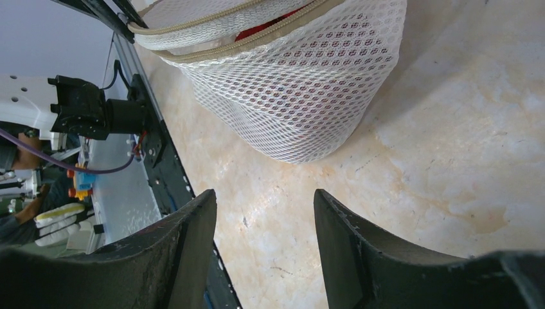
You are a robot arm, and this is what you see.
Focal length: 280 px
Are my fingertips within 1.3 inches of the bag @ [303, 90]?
No.
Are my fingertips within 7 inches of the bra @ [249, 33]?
Yes.
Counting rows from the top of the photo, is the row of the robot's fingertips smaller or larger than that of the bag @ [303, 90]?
Larger.
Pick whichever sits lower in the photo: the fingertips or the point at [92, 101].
The fingertips.
